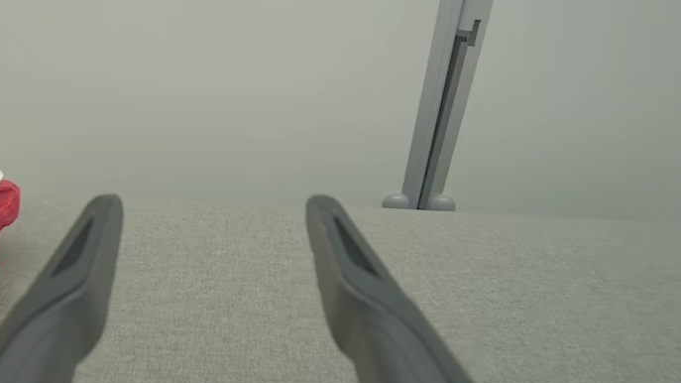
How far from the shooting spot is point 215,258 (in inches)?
14.05

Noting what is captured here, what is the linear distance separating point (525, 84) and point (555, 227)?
31.9 cm

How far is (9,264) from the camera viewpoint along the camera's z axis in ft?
1.026

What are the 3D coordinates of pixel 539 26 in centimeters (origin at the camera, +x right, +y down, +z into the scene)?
(26.1, -22.1, 70.8)

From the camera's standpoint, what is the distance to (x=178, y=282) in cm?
32.2

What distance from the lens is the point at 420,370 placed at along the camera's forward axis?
0.233 feet

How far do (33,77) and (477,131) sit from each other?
0.658 meters

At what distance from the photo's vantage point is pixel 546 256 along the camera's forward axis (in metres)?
0.426

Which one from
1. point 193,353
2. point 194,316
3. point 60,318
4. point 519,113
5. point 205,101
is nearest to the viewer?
point 60,318

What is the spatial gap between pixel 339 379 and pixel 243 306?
3.09 inches

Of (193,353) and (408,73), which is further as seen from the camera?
(408,73)

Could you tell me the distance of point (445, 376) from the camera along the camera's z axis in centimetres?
7.1

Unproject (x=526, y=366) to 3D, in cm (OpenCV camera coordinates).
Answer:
(10.2, 9.9, 30.2)

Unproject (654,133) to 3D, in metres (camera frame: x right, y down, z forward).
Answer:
(0.448, -0.085, 0.803)

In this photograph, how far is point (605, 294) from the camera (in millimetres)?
384

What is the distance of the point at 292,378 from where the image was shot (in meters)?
0.264

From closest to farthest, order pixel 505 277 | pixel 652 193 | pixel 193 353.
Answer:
pixel 193 353 → pixel 505 277 → pixel 652 193

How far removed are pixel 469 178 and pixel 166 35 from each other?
502 mm

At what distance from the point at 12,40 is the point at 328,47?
450mm

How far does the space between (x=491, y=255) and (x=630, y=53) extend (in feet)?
1.601

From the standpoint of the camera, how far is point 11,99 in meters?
0.633

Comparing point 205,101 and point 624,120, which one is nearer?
point 205,101

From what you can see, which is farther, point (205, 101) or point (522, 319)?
point (205, 101)
